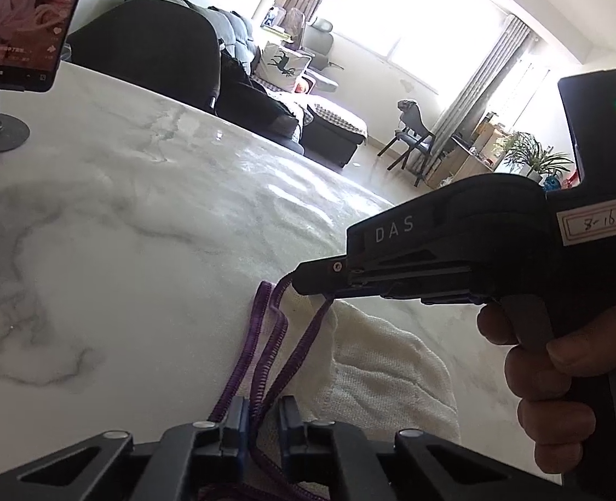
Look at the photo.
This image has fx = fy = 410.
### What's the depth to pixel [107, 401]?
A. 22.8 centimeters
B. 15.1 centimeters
B. 15.1 centimeters

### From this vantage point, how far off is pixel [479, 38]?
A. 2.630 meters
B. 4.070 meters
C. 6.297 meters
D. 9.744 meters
B. 4.070 meters

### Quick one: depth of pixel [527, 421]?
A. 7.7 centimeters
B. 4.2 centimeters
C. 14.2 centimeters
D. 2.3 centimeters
C. 14.2 centimeters

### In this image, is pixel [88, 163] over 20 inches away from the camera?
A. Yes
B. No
B. No

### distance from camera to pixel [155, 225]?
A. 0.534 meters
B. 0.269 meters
B. 0.269 meters

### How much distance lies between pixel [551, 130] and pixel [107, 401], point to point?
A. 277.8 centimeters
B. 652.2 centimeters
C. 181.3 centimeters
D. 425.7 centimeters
D. 425.7 centimeters

